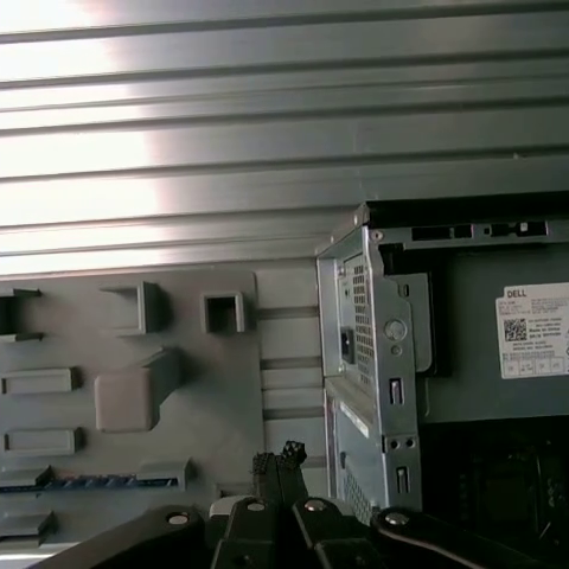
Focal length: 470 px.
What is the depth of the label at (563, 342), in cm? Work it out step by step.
Actual size ≈ 4.2 cm
Endpoints: (560, 284), (566, 374)
Size in the image = √((566 − 560)² + (374 − 284)²) = 90 px
Depth = focal length × actual size ÷ size in the image = 470 × 4.2 ÷ 90 = 21.9 cm
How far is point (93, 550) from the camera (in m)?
0.092
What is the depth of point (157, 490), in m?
0.362
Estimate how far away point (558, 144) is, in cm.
37.6
